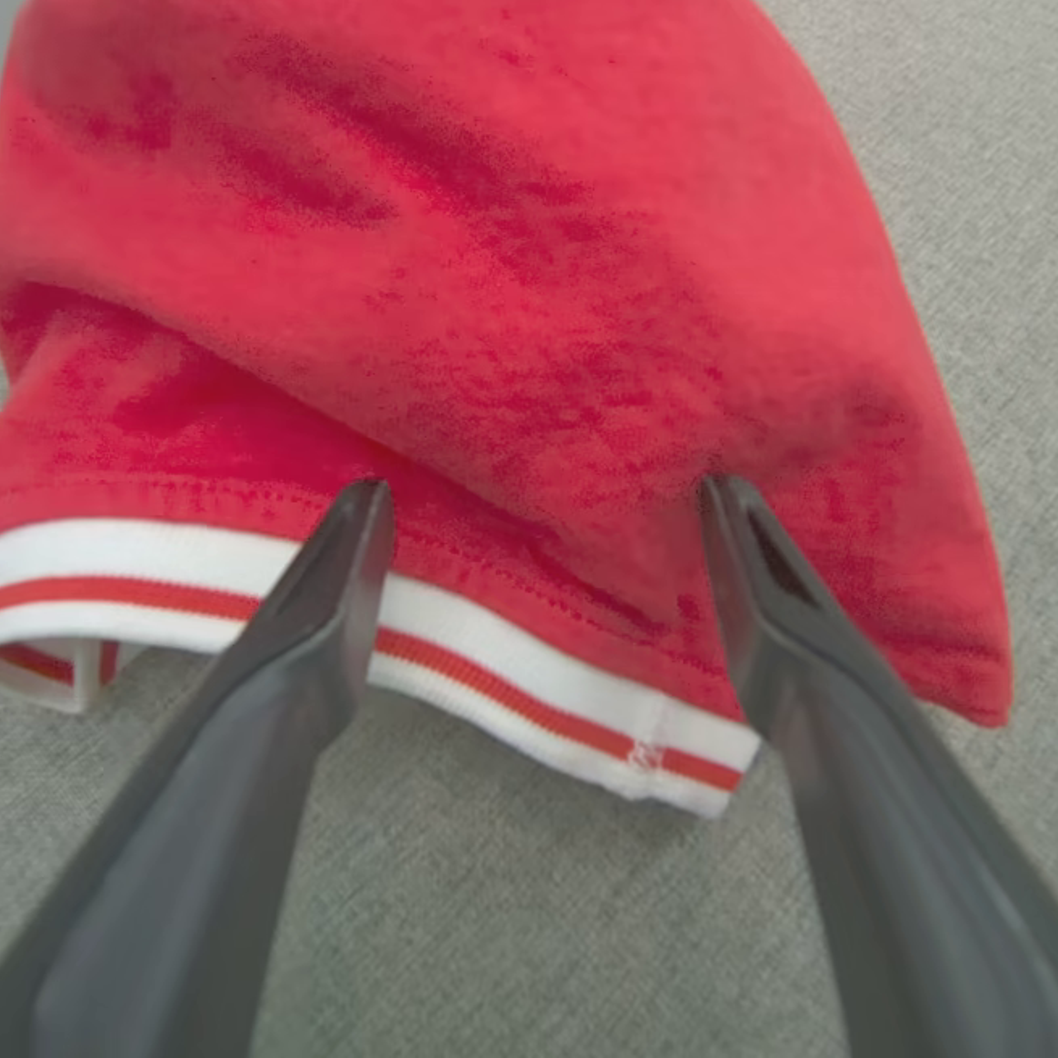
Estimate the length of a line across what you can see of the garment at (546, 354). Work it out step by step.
True size ~ 14.5 cm
Endpoints: (0, 354), (927, 354)
Size in the image = 927 - 0 = 927 px
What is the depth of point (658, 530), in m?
0.11
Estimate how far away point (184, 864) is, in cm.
6.0
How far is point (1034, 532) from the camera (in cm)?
17.0
